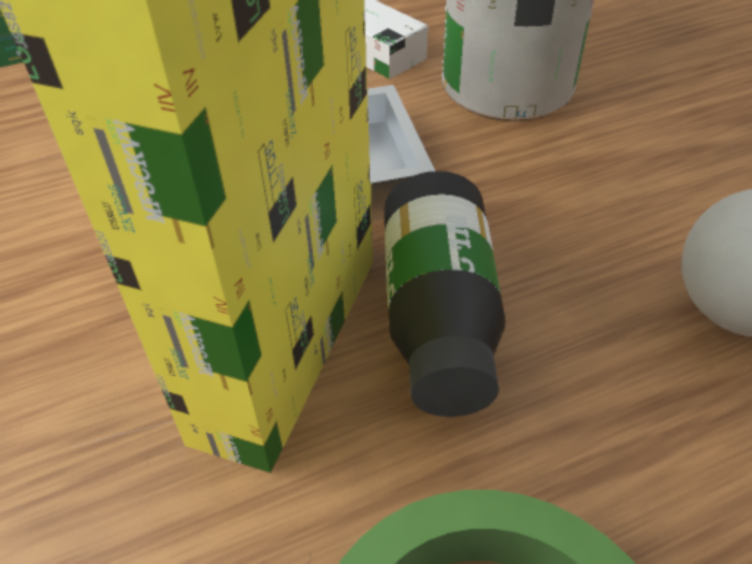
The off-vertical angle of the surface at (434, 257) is 78 degrees.
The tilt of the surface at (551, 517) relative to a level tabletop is 0 degrees.
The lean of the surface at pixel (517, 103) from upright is 0 degrees.
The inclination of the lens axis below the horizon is 48 degrees.
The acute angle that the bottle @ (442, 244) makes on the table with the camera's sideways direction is 89 degrees.
